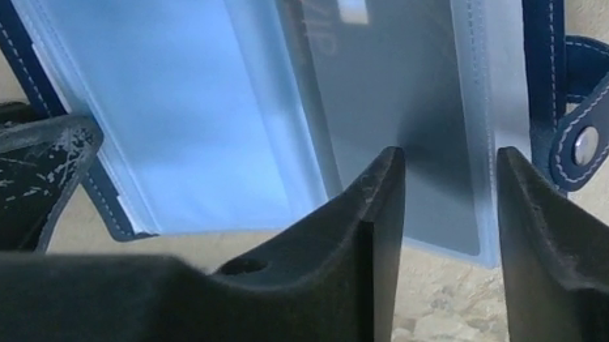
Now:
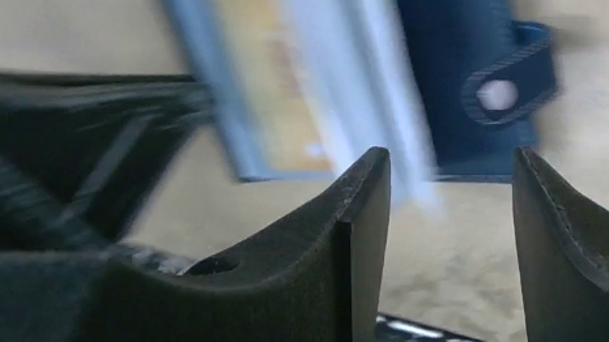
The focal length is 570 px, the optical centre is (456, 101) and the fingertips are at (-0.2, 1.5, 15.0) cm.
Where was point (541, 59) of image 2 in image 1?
out of view
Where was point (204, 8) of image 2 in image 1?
[65, 4]
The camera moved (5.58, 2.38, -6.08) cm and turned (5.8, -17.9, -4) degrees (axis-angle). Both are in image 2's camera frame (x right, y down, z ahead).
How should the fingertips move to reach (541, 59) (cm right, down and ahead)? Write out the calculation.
In image 1: out of view, so can't triangulate
Depth ≈ 18.8 cm
Right of the camera = (x - centre x) × depth / focal length = (541 - 456) × 18.8 / 570 = 2.8 cm
Down from the camera = (y - centre y) × depth / focal length = (59 - 101) × 18.8 / 570 = -1.4 cm
Offset = (right, down, depth) - fingertips = (2.8, -1.4, 18.8) - (-0.2, 1.5, 15.0) = (3.0, -2.9, 3.8) cm
Is that point where the fingertips would close? no
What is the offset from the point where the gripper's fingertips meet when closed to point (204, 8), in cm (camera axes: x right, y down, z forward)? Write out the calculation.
In image 1: (65, 4)
Lens distortion: small
Corrected for the turn = (65, 4) rotated by (-5.8, 17.9, 4) degrees = (294, 55)
Shift in x = 294 - 204 = 90 px
Pixels from centre = 294 - 456 = -162 px
Depth = (focal length × move right - pixels from centre × move ahead) / shift = (570 × 5.58 - (-162) × (-6.08)) / 90 = (3180.6 - 984.96) / 90 = 2195.64 / 90 = 24.4 cm
Right of the camera = (x - centre x) × depth / focal length = (204 - 456) × 24.4 / 570 = -10.8 cm
Down from the camera = (y - centre y) × depth / focal length = (8 - 101) × 24.4 / 570 = -4.0 cm
Offset = (right, down, depth) - fingertips = (-10.8, -4.0, 24.4) - (-0.2, 1.5, 15.0) = (-10.6, -5.5, 9.4) cm
Is that point where the fingertips would close? no
